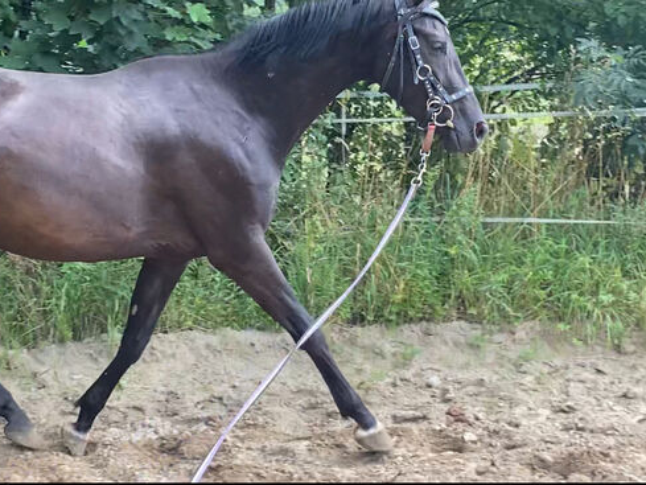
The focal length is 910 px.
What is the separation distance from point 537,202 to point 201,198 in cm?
324

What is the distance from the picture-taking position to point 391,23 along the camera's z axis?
3887mm

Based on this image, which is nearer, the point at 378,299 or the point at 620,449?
the point at 620,449

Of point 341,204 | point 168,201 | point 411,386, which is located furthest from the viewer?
point 341,204

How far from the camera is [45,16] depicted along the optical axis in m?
5.25

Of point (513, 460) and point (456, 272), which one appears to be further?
point (456, 272)

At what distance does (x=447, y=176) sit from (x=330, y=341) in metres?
1.58

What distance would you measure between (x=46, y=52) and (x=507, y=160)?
126 inches

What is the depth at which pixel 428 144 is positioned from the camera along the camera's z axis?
12.5ft

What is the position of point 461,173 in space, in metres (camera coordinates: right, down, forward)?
(0.98, -0.49, 6.48)

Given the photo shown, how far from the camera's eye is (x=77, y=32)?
206 inches

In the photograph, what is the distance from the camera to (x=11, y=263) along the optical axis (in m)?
5.63

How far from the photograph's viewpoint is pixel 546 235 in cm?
614

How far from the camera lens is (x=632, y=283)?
226 inches

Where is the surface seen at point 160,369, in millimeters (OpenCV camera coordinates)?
(-943, 736, 5238)

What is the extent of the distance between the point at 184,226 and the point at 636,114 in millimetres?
3737

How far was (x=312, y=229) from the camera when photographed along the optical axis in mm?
5958

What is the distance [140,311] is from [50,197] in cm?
78

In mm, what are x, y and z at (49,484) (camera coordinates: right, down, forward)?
(-985, 871, 3237)

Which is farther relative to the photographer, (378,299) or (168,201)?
(378,299)

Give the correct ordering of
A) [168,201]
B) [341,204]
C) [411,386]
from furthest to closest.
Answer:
[341,204] → [411,386] → [168,201]

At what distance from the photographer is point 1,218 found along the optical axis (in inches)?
142

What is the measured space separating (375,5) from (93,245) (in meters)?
1.58
